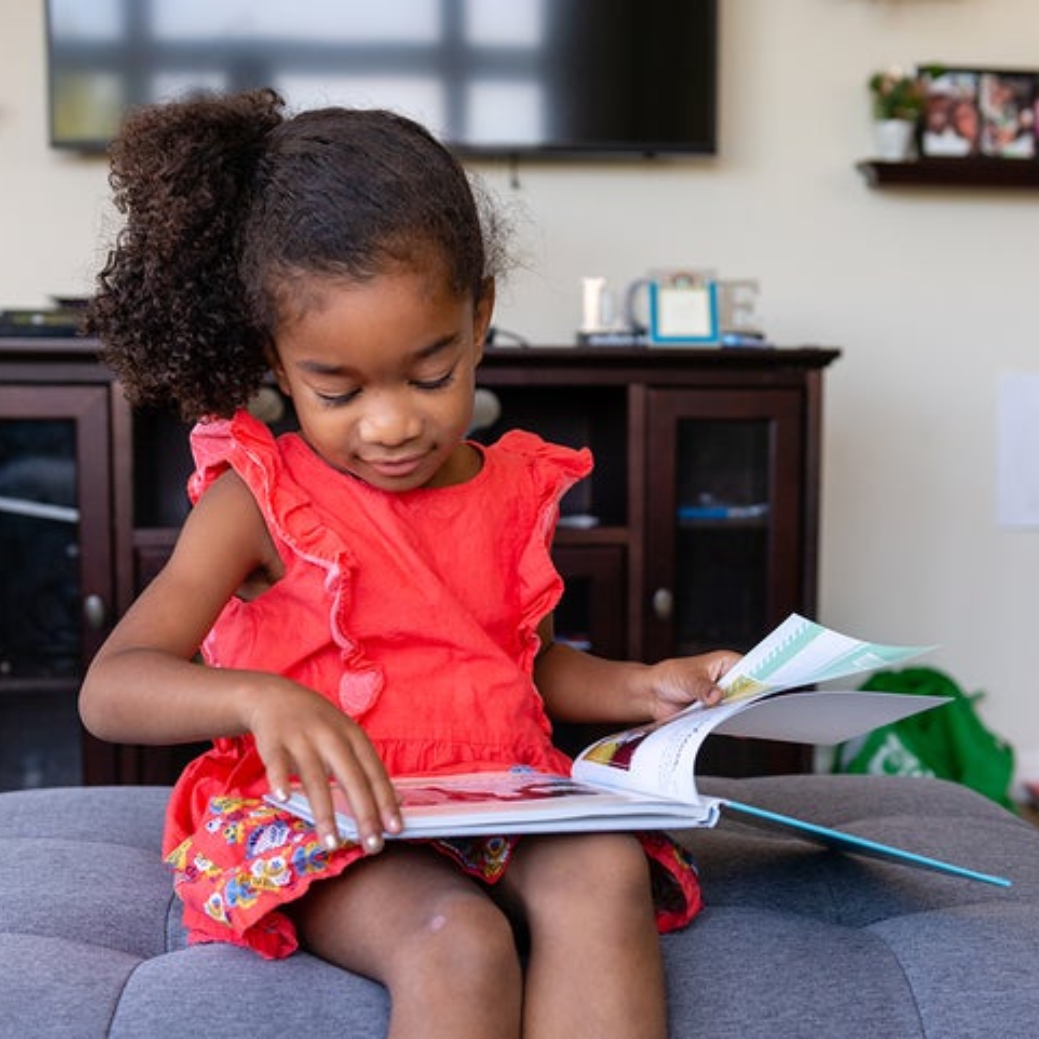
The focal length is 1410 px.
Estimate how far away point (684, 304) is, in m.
2.268
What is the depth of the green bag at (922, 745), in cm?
246.3
